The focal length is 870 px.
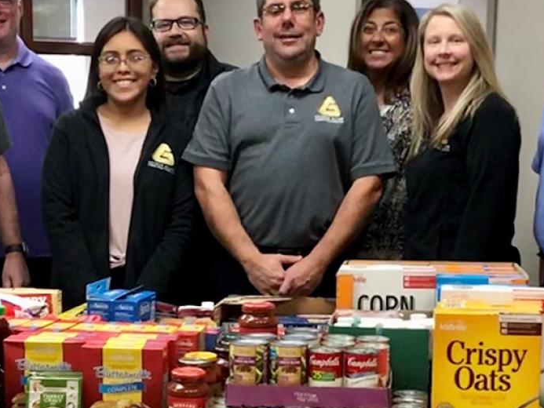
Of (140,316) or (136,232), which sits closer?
(140,316)

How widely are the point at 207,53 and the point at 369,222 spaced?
985mm

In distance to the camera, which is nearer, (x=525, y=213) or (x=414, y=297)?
(x=414, y=297)

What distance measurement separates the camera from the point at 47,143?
11.3ft

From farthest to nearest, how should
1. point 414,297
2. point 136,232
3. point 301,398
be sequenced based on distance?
1. point 136,232
2. point 414,297
3. point 301,398

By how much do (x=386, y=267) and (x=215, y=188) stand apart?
0.92 m

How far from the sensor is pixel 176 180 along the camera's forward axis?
289 cm

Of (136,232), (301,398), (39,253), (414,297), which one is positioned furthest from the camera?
(39,253)

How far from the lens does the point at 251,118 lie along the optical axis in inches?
112

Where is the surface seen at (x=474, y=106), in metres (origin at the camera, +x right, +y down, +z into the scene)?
(0.67, -0.32, 2.91)

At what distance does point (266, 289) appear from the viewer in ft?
9.02

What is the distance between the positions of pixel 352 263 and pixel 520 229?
6.16ft

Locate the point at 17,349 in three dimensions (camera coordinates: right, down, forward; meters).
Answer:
(-0.52, 0.30, 1.76)

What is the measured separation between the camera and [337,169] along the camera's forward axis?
9.41 ft

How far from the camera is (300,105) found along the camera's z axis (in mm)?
2863

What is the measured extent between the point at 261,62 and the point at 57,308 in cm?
119

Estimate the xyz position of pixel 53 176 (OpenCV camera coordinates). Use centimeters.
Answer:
(-71, -9, 282)

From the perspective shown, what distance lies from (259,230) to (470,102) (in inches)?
32.4

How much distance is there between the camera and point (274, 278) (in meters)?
2.73

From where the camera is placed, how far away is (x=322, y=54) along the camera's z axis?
4.97 m

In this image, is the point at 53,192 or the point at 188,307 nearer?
the point at 188,307

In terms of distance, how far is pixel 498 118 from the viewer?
2.87 metres

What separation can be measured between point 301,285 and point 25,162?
133cm
